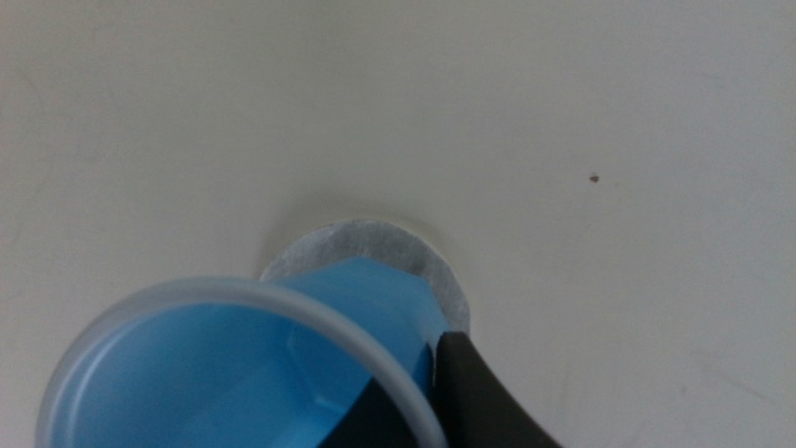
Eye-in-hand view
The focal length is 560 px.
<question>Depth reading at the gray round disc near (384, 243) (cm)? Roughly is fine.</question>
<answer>23cm</answer>
